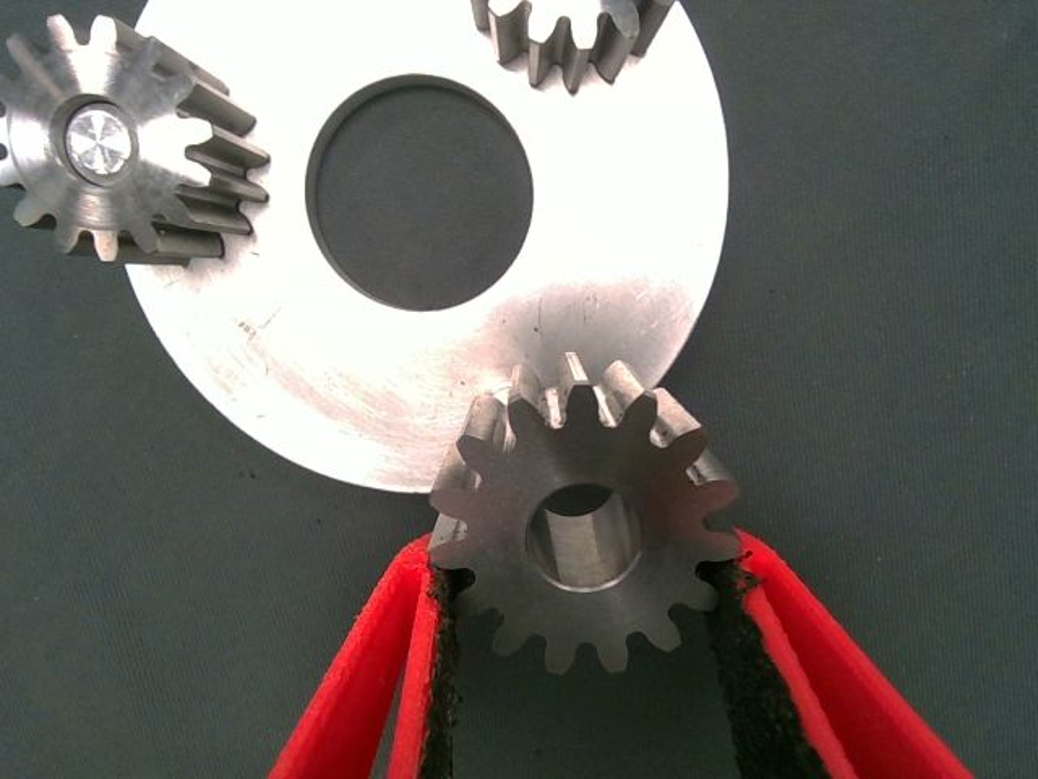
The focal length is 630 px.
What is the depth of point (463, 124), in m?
0.140
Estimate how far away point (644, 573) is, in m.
0.084
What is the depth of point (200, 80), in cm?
11.0
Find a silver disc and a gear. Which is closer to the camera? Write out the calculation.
Silver disc: pixel (607, 283), depth ≈ 14.1 cm
Gear: pixel (574, 477), depth ≈ 8.1 cm
Compare the depths: 8.1 < 14.1
Answer: gear
